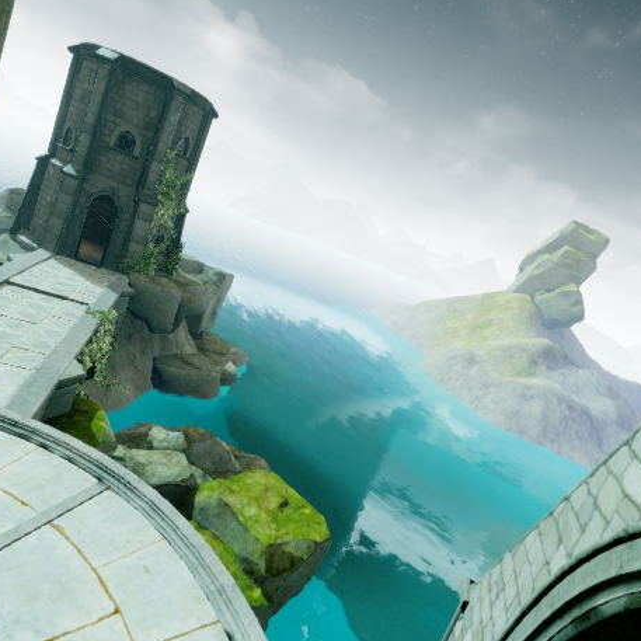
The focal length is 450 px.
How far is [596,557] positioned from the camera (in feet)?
12.1

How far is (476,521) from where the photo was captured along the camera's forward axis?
34083 mm

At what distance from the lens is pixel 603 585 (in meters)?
3.50

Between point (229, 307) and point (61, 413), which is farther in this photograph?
point (229, 307)

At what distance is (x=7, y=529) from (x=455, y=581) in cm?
3024

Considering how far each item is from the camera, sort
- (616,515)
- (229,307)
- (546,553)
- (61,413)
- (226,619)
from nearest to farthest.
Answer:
(616,515)
(546,553)
(226,619)
(61,413)
(229,307)

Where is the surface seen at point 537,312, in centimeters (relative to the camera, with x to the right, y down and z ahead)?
(3142, -136, 6472)

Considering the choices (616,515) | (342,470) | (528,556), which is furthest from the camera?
(342,470)

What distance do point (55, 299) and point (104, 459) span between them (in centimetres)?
999

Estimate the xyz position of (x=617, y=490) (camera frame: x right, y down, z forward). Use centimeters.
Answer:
(252, 143, 385)

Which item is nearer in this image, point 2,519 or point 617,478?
point 617,478

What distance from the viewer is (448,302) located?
2870 inches

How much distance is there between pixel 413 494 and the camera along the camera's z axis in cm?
3476

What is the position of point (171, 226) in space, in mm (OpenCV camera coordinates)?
(-8168, -5214, 24527)

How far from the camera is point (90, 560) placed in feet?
23.0

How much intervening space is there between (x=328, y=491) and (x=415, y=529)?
23.9 feet

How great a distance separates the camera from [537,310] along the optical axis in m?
65.0

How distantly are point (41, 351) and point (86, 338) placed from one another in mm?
1513

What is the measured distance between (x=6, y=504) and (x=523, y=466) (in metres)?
38.9

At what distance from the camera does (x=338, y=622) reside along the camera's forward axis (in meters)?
15.8

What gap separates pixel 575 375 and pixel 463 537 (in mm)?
26229

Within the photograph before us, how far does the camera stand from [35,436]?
354 inches
